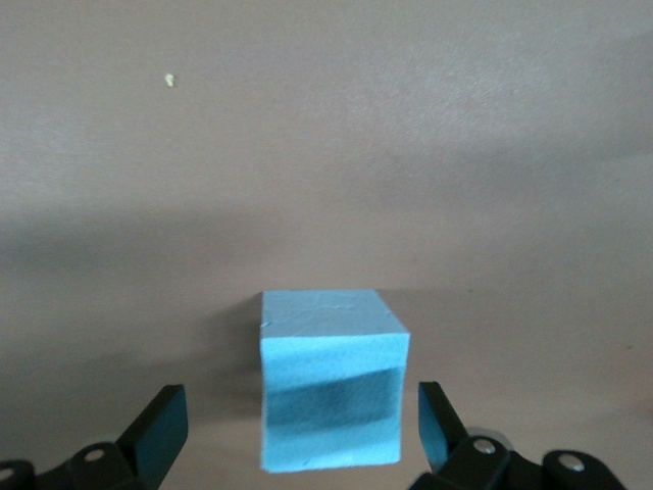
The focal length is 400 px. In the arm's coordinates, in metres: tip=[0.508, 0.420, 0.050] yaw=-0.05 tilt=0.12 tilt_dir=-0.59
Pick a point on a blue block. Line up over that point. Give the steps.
Blue block: at (334, 346)
Where the gripper would land: (303, 390)
Error right in the image ≈ 0.011 m
Error up in the image ≈ 0.025 m
Image right, in the arm's axes = (cos(yaw), sin(yaw)) = (cos(-0.05), sin(-0.05)) = (0.999, -0.050)
Image up, in the arm's axes = (-sin(yaw), cos(yaw)) = (0.050, 0.999)
Move = error right · image right + error up · image up = 0.011 · (0.999, -0.050) + 0.025 · (0.050, 0.999) = (0.012, 0.024) m
Goal = tip + move = (0.508, 0.420) + (0.012, 0.024) = (0.520, 0.444) m
Distance to move = √(0.012² + 0.024²) = 0.027 m
Lined up before moving (within 0.02 m)? 0.027 ≥ 0.02, so no
